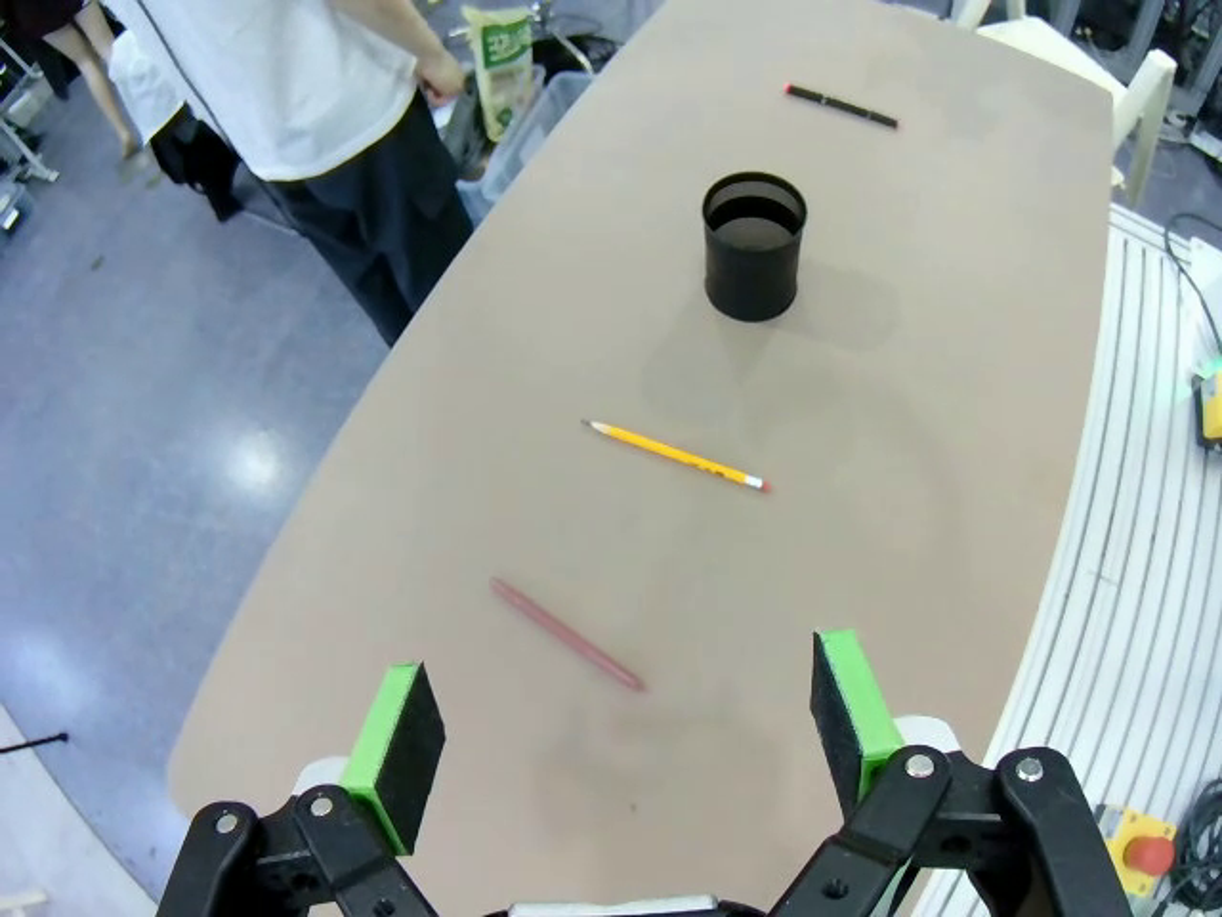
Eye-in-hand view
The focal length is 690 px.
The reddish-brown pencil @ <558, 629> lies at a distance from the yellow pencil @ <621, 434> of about 6.4 inches.
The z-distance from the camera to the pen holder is 21.2 inches.
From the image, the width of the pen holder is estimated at 2.8 inches.
